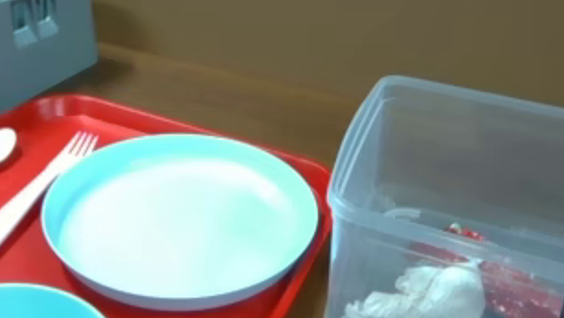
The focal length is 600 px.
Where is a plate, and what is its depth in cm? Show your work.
Position in the image: (180, 214)
Edge pixels: (43, 222), (316, 222)
Span in the image = 316 − 43 = 273 px
True span ≈ 17.8 cm
Depth = focal length × true span / span in the image = 600 × 17.8 / 273 = 39.1 cm
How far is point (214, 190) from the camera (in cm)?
45.0
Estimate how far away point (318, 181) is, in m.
0.462
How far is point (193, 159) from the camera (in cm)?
47.7
